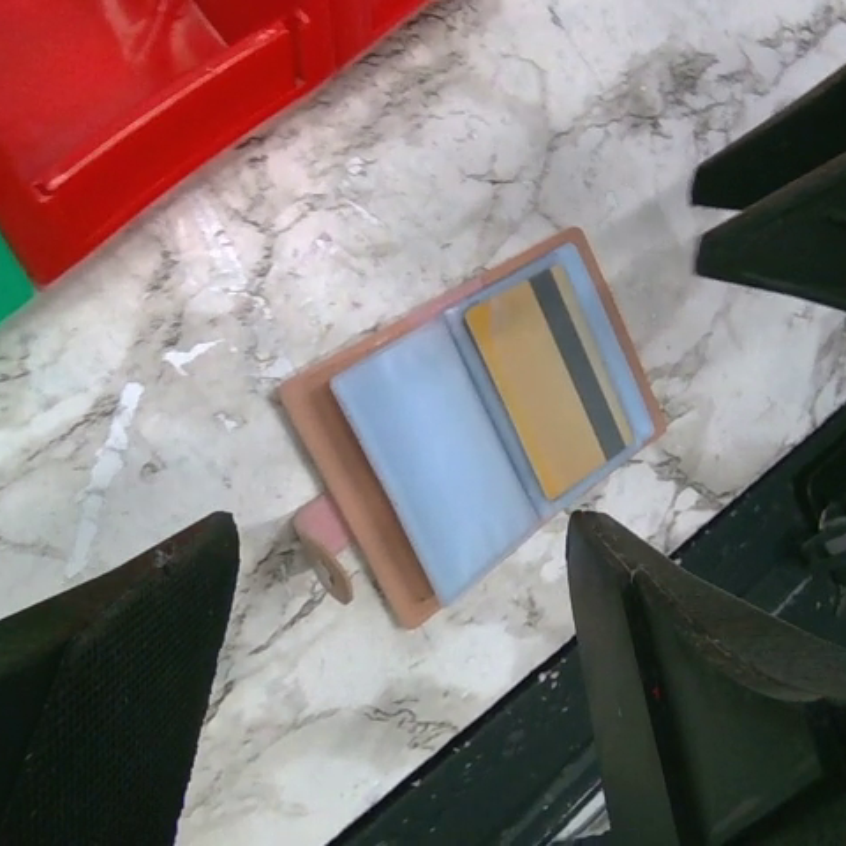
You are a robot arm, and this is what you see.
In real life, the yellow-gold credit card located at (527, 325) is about 0.084 m long.
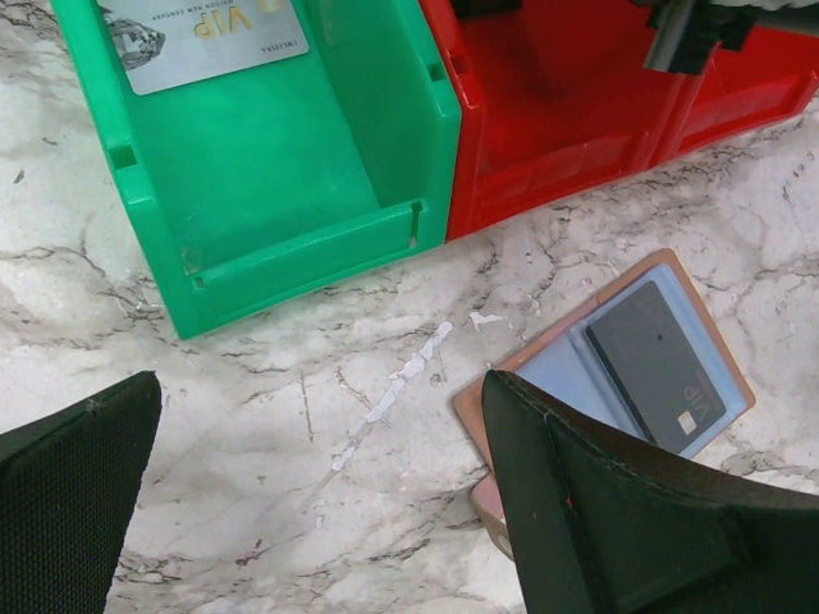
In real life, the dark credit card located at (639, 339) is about 0.084 m long.
